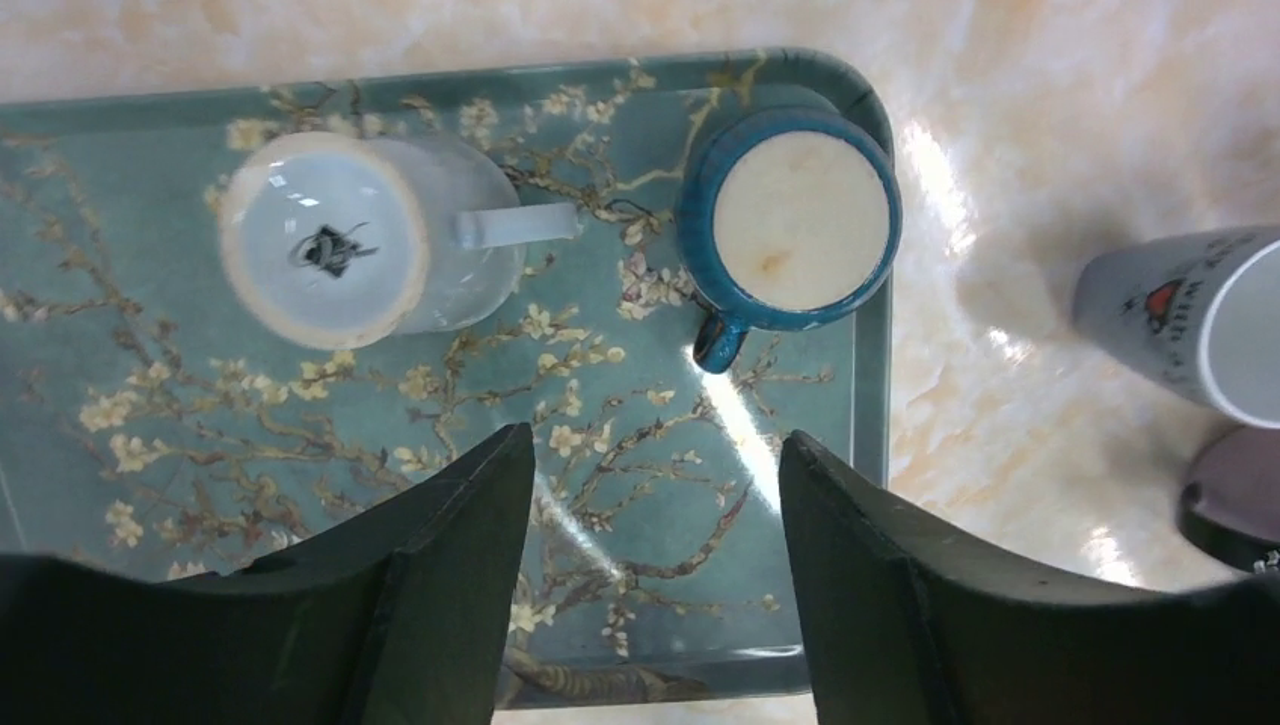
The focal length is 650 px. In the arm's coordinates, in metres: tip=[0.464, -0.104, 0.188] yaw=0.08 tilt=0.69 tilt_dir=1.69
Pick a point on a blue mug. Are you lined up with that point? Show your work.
Blue mug: at (740, 313)
Where the gripper would land if it went straight down: (660, 345)
Offset right in the image ≈ 0.031 m
Offset up in the image ≈ 0.020 m
Image right, in the arm's axes = (cos(yaw), sin(yaw)) = (cos(0.08), sin(0.08)) = (0.997, 0.080)
Image up, in the arm's axes = (-sin(yaw), cos(yaw)) = (-0.080, 0.997)
Move = offset right · image right + offset up · image up = 0.031 · (0.997, 0.080) + 0.020 · (-0.080, 0.997) = (0.029, 0.022) m
Target = tip + move = (0.464, -0.104) + (0.029, 0.022) = (0.493, -0.082) m
Distance to move = √(0.029² + 0.022²) = 0.036 m
Lined up (within 0.02 m)? 0.036 ≥ 0.02, so no
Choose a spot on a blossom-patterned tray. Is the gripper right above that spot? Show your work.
Blossom-patterned tray: at (201, 438)
Where the gripper would land if it went straight down: (660, 345)
Offset right in the image ≈ -0.224 m
Offset up in the image ≈ -0.048 m
Image right, in the arm's axes = (cos(yaw), sin(yaw)) = (cos(0.08), sin(0.08)) = (0.997, 0.080)
Image up, in the arm's axes = (-sin(yaw), cos(yaw)) = (-0.080, 0.997)
Move = offset right · image right + offset up · image up = -0.224 · (0.997, 0.080) + (-0.048) · (-0.080, 0.997) = (-0.219, -0.066) m
Target = tip + move = (0.464, -0.104) + (-0.219, -0.066) = (0.245, -0.170) m
Distance to move = √((-0.219)² + (-0.066)²) = 0.229 m
Lined up (within 0.02 m)? 0.229 ≥ 0.02, so no
